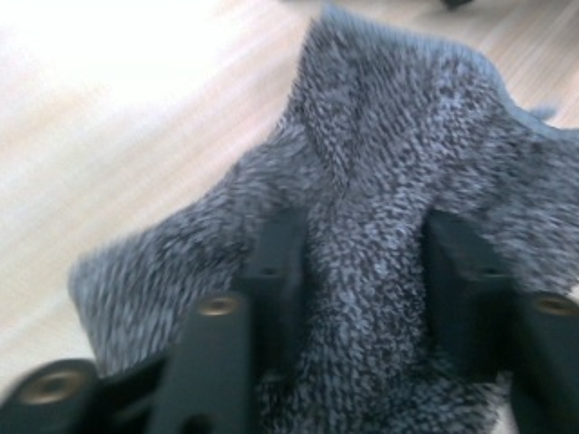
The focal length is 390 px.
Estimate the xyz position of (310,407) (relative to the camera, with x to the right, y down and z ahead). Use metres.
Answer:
(0.005, 0.042, 0.086)

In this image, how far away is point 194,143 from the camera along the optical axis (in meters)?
0.144

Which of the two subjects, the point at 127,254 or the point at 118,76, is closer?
the point at 127,254

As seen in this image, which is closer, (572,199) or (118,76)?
(572,199)

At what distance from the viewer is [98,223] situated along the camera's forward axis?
13.3 centimetres

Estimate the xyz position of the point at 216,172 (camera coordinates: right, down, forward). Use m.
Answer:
(-0.025, -0.015, 0.139)

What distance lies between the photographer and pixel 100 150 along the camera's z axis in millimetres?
143

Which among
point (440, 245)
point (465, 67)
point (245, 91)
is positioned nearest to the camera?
point (440, 245)

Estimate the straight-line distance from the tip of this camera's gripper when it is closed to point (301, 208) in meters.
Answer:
0.020

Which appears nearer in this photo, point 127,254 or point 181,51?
point 127,254

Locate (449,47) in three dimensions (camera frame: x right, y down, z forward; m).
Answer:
(0.048, -0.051, 0.113)

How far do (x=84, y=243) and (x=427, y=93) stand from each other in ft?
0.378

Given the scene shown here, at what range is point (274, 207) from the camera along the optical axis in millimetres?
108

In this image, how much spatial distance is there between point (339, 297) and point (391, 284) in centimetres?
1.3

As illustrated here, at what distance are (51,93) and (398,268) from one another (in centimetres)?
14.2

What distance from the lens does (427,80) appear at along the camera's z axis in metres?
0.110

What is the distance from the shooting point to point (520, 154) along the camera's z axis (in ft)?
0.343

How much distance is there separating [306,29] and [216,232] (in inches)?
4.24

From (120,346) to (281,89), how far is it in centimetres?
10.4

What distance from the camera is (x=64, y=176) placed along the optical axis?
0.459ft

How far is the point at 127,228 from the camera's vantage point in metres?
0.132

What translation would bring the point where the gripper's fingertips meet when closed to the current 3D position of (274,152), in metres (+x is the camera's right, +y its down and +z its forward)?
(-0.025, -0.027, 0.007)

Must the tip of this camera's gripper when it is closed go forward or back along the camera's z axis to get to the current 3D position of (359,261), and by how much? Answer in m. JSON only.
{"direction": "back", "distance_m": 0.020}

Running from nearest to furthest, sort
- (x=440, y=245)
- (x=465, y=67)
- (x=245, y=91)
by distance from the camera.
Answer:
(x=440, y=245)
(x=465, y=67)
(x=245, y=91)

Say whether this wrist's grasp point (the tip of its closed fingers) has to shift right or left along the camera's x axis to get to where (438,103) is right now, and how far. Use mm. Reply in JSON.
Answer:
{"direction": "right", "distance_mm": 22}

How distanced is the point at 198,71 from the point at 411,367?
131 mm

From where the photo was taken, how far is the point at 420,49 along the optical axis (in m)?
0.114
